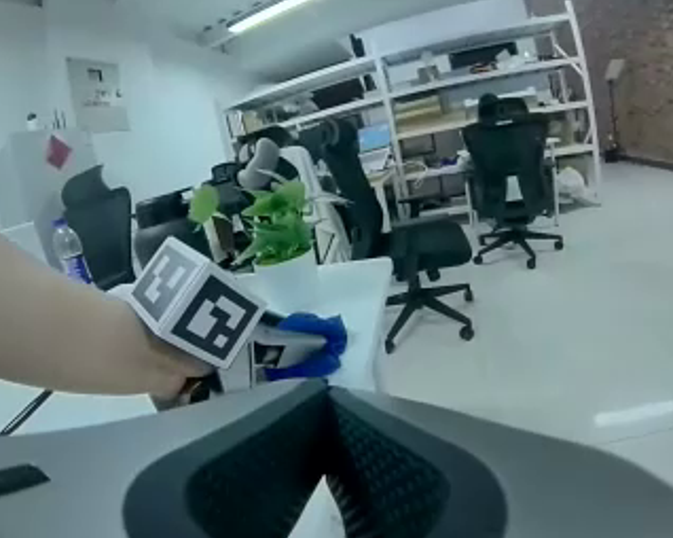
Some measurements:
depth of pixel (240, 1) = 2.67 m
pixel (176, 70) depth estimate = 2.78 m
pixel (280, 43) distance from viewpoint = 3.51 m
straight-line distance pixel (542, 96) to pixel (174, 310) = 3.71 m
